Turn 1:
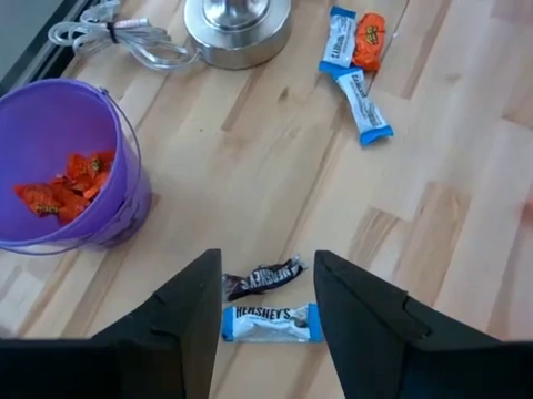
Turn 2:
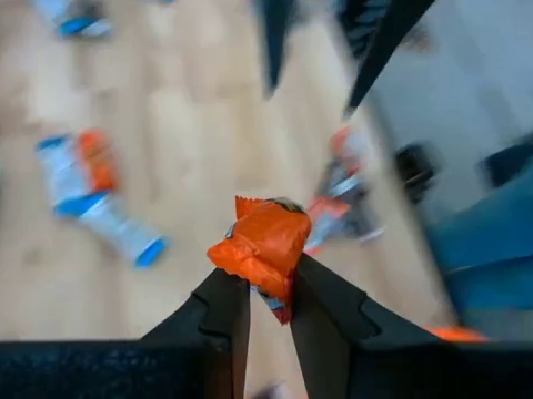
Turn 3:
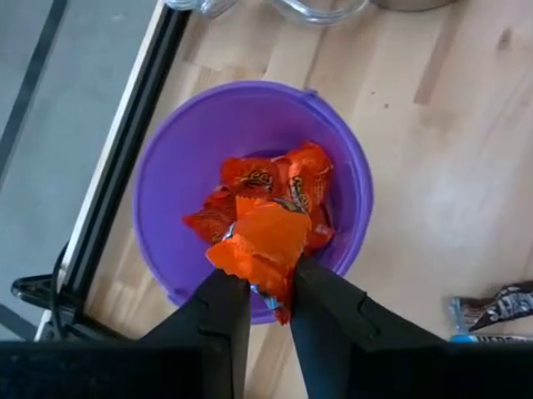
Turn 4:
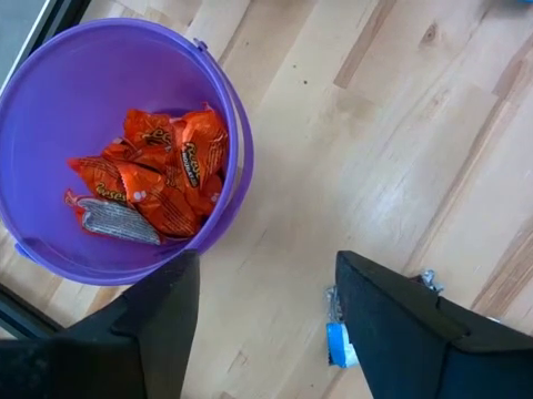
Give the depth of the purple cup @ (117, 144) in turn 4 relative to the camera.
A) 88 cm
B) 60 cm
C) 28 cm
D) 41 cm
C
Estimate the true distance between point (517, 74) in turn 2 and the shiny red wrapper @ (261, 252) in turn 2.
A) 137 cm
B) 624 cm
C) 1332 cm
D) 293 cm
D
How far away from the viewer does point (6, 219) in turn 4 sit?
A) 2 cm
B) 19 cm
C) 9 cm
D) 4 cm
B
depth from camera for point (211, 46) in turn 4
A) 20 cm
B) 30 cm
B
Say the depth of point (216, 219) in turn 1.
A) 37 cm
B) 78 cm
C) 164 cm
A
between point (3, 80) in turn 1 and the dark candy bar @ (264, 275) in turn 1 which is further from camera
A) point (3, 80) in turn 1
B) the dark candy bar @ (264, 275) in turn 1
A
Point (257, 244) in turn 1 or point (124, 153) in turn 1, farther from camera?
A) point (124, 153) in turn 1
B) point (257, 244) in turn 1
B
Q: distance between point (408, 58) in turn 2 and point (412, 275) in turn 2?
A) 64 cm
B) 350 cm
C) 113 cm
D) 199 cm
D
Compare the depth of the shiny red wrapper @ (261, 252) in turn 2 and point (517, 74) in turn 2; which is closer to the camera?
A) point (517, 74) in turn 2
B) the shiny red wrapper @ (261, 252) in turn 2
B
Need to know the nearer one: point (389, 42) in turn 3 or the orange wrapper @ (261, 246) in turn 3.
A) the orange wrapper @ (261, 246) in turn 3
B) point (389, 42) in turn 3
A
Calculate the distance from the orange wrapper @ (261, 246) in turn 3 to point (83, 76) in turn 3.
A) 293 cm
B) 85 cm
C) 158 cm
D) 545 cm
C
